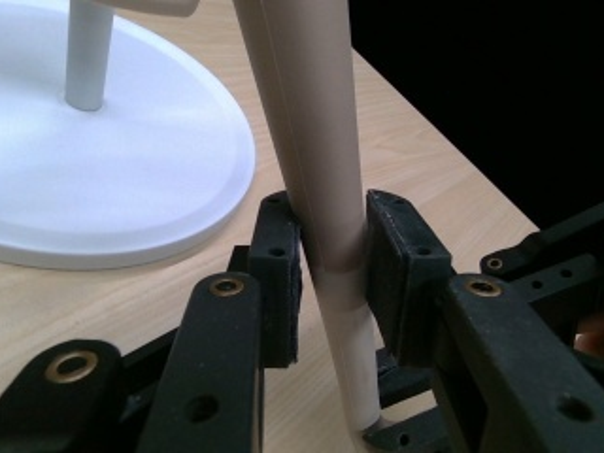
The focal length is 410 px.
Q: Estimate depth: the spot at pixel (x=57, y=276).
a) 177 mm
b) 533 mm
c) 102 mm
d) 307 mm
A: a
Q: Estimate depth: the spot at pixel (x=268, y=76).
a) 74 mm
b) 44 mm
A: a
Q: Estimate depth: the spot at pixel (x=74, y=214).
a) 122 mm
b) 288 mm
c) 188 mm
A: c
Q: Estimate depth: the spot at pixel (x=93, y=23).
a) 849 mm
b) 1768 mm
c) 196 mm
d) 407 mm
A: c
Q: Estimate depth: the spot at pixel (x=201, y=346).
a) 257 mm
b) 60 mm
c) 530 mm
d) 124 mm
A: b
